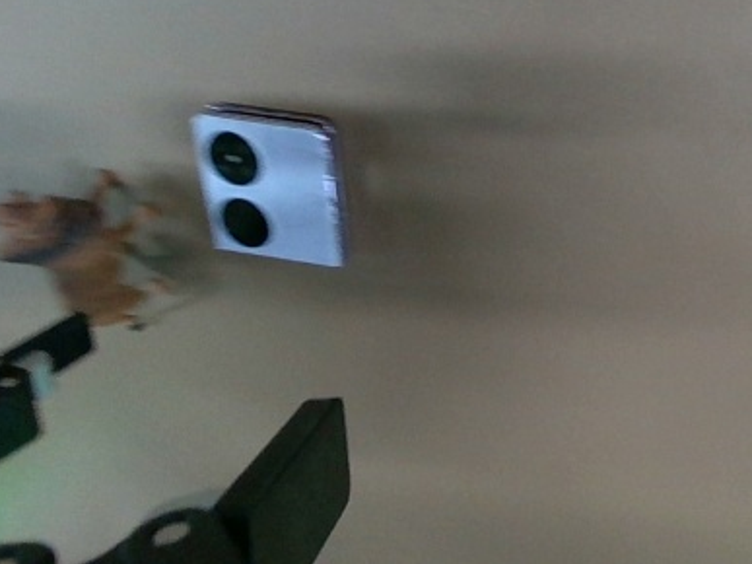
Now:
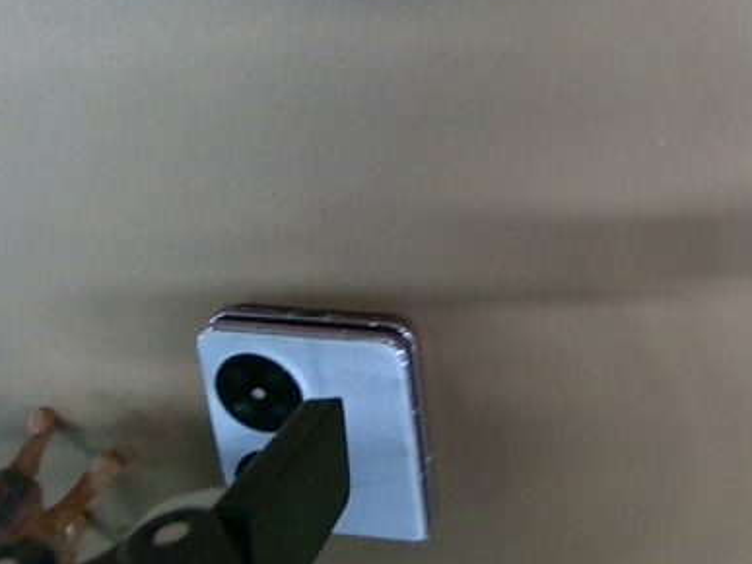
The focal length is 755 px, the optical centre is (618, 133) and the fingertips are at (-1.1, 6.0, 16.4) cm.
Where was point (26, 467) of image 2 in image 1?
[95, 201]
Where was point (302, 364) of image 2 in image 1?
[262, 141]
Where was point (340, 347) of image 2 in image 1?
[286, 132]
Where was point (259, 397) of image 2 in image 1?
[234, 161]
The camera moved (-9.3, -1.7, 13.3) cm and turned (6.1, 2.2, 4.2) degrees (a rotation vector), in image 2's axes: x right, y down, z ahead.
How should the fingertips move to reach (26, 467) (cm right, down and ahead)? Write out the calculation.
Match in image 1: (95, 201)
Lens distortion: small
With the camera's turn undone = (95, 201) rotated by (-6.1, -2.2, -4.2) degrees = (50, 328)
Disparity in y = 328 - 467 = -139 px
Pixels from centre = 328 - 133 = 195 px
Depth = (focal length * move down - pixels from centre * move ahead) / disparity = (755 * (-1.7) - 195 * 13.3) / (-139) = (-1283.5 - 2593.5) / (-139) = -3877 / (-139) = 27.9 cm
Right of the camera ≈ -22.2 cm
Down from the camera ≈ 12.5 cm
Offset = (right, down, depth) - fingertips = (-22.2, 12.5, 27.9) - (-1.1, 6.0, 16.4) = (-21.1, 6.5, 11.5) cm
Would closing now pinch that exact spot? no
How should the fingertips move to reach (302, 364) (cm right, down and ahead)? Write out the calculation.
Match in image 1: (262, 141)
Lens distortion: small
With the camera's turn undone = (262, 141) rotated by (-6.1, -2.2, -4.2) degrees = (227, 251)
Disparity in y = 251 - 364 = -113 px
Pixels from centre = 251 - 133 = 118 px
Depth = (focal length * move down - pixels from centre * move ahead) / disparity = (755 * (-1.7) - 118 * 13.3) / (-113) = (-1283.5 - 1569.4) / (-113) = -2852.9 / (-113) = 25.2 cm
Right of the camera ≈ -10.7 cm
Down from the camera ≈ 7.8 cm
Offset = (right, down, depth) - fingertips = (-10.7, 7.8, 25.2) - (-1.1, 6.0, 16.4) = (-9.6, 1.8, 8.8) cm
Would closing now pinch that exact spot? no
